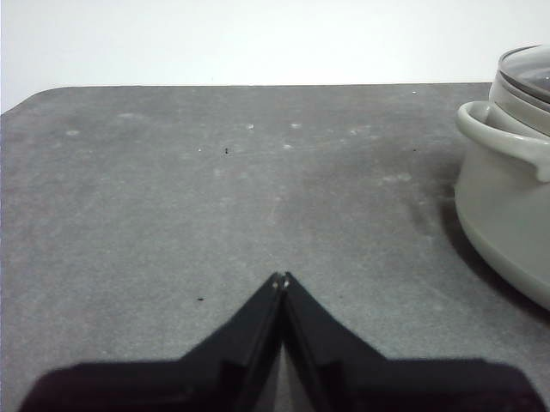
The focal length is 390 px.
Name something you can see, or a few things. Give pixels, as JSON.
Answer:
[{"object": "lid", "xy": [528, 76]}]

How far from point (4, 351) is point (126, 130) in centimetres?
35.9

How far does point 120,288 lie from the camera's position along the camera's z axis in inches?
11.41

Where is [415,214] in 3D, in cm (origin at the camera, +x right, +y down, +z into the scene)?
(12.8, 0.7, 37.4)

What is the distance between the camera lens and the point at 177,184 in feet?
1.371

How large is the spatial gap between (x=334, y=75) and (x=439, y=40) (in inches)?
7.60

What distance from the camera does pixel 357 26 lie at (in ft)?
2.250

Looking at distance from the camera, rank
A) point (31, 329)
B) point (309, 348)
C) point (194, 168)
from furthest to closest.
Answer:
point (194, 168)
point (31, 329)
point (309, 348)

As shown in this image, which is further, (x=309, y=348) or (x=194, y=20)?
(x=194, y=20)

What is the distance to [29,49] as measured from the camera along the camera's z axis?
2.243 ft

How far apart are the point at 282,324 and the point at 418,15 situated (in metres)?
0.712

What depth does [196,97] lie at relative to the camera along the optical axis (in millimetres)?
671

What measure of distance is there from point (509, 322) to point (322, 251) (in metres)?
0.141

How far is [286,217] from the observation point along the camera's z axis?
36.8 centimetres

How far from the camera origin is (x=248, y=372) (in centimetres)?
7.5

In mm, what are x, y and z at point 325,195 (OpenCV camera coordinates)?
(45, -12, 403)

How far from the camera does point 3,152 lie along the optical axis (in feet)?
1.592

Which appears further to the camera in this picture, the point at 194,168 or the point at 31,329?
the point at 194,168
